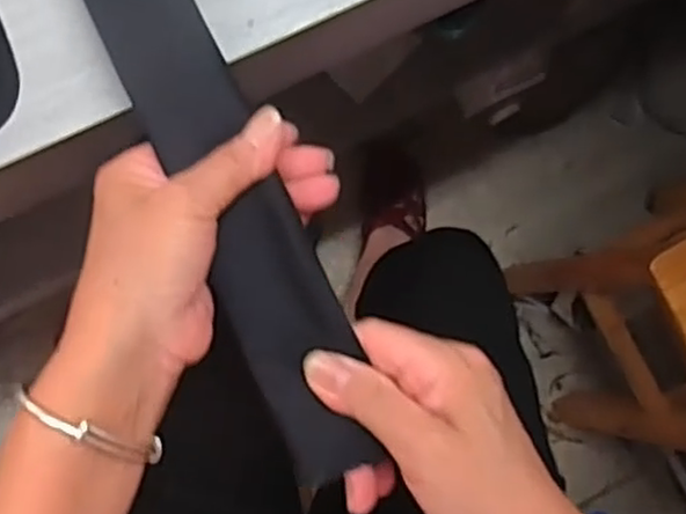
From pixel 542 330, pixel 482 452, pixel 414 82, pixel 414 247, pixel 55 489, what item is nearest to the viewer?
pixel 55 489

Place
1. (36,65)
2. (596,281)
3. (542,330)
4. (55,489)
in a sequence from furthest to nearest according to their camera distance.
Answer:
(542,330), (596,281), (36,65), (55,489)

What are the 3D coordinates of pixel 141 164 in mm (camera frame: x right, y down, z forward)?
(-89, -41, 339)

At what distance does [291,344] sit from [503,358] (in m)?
0.342

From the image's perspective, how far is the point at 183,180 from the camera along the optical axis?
1.081 feet

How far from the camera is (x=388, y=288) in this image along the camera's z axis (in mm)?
724

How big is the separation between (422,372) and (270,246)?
0.085 m

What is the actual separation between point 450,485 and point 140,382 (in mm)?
130

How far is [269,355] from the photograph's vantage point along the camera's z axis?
35.5 centimetres

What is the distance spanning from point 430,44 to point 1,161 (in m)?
0.703

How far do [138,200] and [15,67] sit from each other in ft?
0.377

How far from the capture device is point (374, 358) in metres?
0.361

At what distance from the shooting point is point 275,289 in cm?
35.4

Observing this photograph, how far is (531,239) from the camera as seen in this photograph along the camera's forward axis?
45.72 inches

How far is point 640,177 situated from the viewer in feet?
3.855

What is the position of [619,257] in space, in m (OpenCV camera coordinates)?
(0.289, -0.002, 0.871)

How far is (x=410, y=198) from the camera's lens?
3.692ft

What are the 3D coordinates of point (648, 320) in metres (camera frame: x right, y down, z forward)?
(0.345, 0.069, 0.954)

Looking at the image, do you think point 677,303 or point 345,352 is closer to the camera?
point 345,352

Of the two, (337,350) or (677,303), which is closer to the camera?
(337,350)

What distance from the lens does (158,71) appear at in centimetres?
35.0

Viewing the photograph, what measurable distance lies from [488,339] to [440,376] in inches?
13.29

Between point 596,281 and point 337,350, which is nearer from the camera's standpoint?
point 337,350
